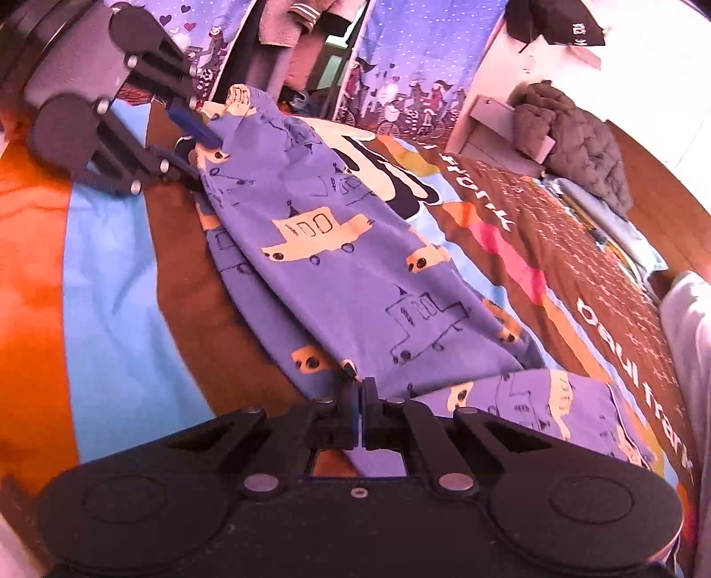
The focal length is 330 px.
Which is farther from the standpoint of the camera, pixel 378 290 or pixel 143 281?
pixel 378 290

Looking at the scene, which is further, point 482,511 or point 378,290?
point 378,290

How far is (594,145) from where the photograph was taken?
1.141 m

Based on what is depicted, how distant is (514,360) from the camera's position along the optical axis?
23.4cm

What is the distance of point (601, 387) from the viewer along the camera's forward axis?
0.309 metres

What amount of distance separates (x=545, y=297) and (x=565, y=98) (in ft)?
4.935

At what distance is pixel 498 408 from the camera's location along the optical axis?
0.202 m

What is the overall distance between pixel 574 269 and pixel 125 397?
0.744 metres

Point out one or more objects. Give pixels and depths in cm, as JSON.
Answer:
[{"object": "blue printed curtain", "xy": [422, 58], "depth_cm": 87.5}, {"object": "grey padded jacket", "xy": [577, 142], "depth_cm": 107.9}]

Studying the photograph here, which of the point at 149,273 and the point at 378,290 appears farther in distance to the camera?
the point at 378,290

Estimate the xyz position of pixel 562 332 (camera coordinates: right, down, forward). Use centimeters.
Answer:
(26.2, 3.3, 37.2)

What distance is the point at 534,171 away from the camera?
1.249 metres

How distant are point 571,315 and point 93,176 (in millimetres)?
555

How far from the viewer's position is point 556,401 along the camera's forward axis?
0.228 metres

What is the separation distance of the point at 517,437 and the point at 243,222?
0.652 feet

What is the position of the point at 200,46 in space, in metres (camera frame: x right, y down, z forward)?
(-0.362, -0.592, 0.511)

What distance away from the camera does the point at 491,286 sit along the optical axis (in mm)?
356

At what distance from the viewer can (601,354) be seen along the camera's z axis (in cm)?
39.0
